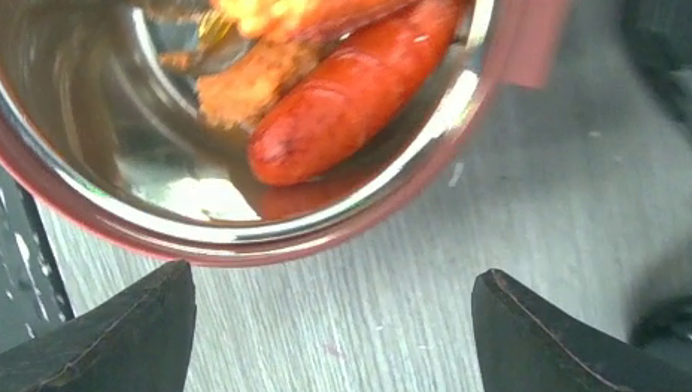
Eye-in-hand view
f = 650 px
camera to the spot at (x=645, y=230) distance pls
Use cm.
Depth: 23.5 centimetres.
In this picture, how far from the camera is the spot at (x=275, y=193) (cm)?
It's 19.1 centimetres away.
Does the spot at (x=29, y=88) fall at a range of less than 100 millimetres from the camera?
nope
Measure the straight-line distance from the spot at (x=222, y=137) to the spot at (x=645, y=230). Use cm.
They're about 15.5 centimetres apart.
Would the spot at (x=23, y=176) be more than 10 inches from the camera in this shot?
nope
